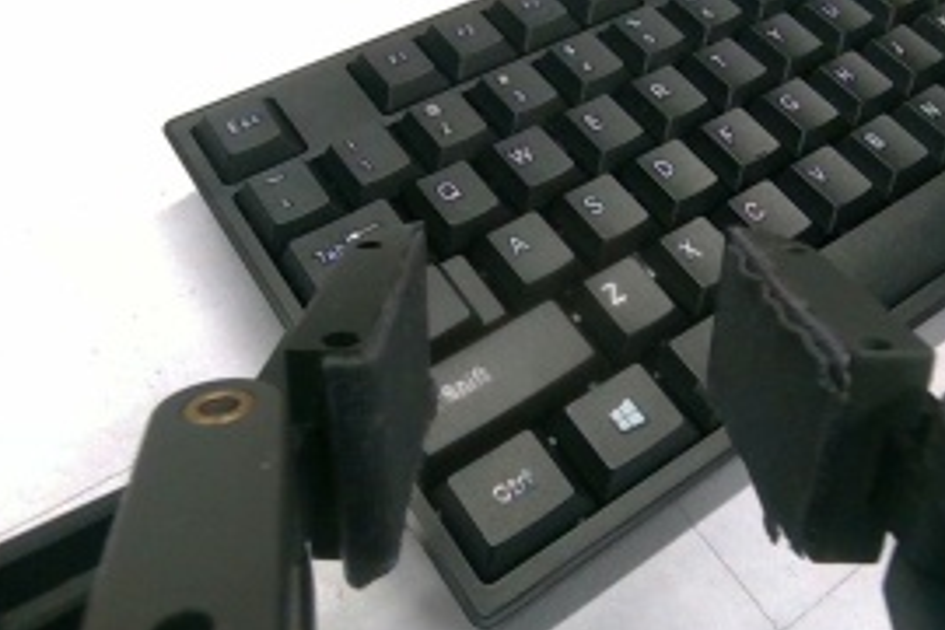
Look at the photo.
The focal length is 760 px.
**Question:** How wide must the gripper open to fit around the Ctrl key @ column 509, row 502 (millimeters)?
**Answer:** 20

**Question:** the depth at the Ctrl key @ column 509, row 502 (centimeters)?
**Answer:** 12.4

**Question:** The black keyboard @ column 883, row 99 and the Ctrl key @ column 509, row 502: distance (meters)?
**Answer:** 0.132

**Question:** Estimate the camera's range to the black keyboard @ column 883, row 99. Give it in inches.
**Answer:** 7.0

